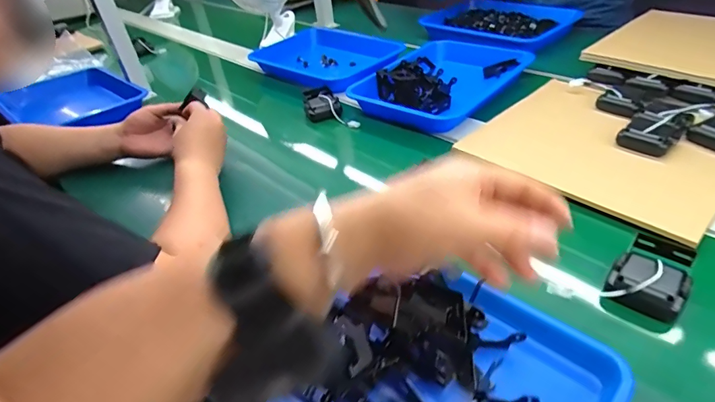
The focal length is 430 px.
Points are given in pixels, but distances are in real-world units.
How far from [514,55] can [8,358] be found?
96.4cm

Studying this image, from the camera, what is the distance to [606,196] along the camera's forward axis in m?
0.610

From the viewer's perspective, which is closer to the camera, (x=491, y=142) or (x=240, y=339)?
(x=240, y=339)

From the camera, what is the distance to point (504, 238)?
0.222m

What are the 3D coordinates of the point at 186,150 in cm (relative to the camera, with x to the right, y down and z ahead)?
(-24.7, -7.3, 61.8)

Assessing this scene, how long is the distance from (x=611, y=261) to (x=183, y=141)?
1.939ft

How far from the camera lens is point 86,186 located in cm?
77.8

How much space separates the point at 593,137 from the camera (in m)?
0.701

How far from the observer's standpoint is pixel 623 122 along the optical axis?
2.358ft

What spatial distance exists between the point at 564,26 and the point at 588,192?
0.659 meters

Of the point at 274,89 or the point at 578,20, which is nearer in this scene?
the point at 578,20

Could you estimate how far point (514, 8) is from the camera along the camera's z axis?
4.139 ft

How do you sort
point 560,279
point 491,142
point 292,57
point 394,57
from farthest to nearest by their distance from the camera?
1. point 292,57
2. point 394,57
3. point 491,142
4. point 560,279

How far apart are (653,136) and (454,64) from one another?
0.484 meters

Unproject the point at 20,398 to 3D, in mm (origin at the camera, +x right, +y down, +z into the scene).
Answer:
(-168, 99, 214)

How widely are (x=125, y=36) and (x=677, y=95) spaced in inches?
45.34

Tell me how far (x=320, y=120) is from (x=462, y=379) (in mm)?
608

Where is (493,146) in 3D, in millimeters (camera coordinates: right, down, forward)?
(224, -90, 707)

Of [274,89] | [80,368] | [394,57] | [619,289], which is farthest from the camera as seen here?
[274,89]

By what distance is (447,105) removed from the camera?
33.25 inches

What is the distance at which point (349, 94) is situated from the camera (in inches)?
34.30

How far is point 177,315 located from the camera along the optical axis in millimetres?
217

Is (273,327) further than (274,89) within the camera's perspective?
No
